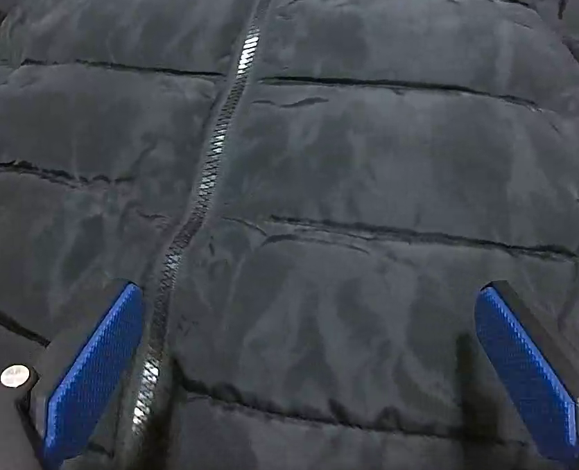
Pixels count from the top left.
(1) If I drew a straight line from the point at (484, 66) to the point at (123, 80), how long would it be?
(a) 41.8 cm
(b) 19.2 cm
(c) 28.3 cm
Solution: b
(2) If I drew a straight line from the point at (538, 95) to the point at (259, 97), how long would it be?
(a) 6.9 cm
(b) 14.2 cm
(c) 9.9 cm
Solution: b
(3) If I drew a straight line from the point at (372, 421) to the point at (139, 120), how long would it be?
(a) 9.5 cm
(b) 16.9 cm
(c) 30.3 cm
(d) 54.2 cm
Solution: b
